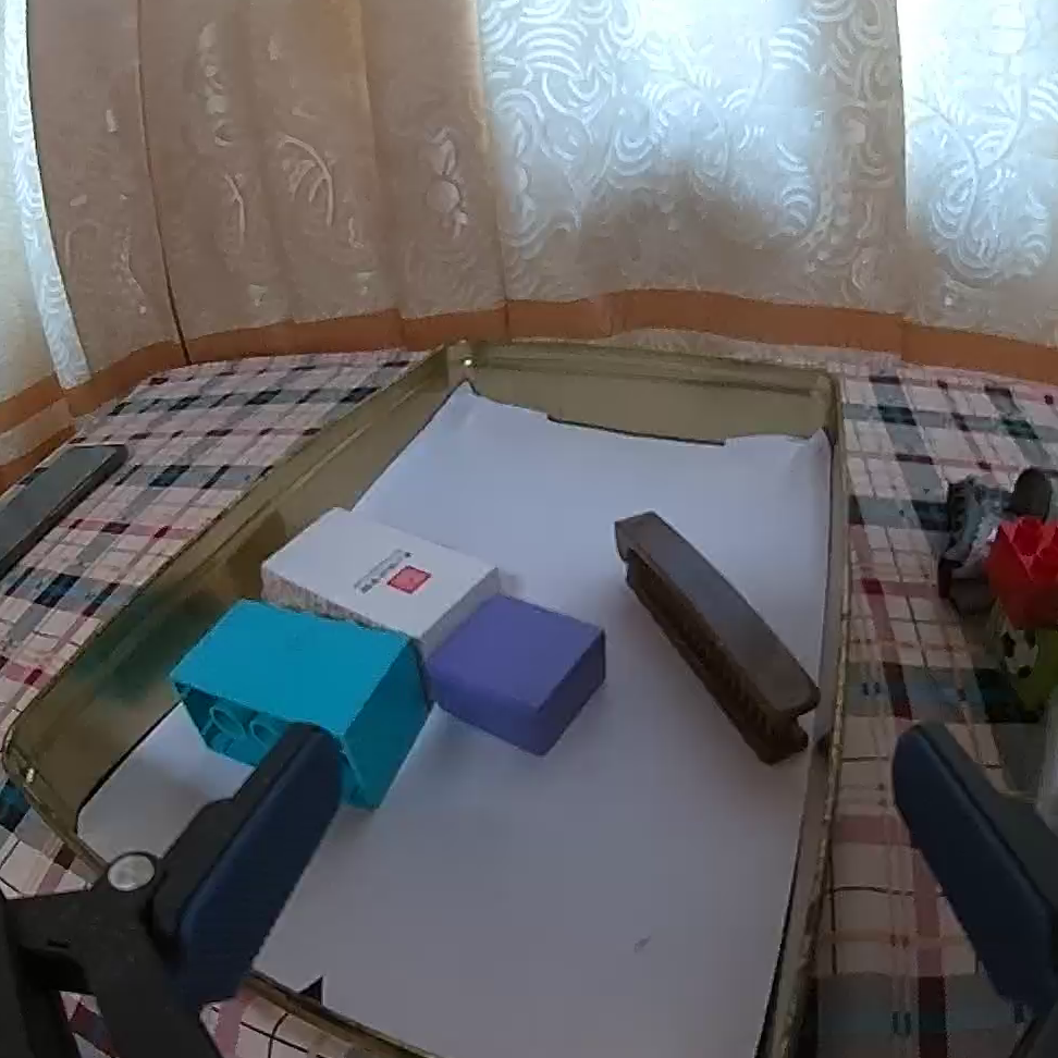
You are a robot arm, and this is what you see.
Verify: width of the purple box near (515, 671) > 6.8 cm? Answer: nope
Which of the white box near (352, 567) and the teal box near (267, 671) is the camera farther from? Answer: The white box is further.
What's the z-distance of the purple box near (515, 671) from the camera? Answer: Around 17.8 cm.
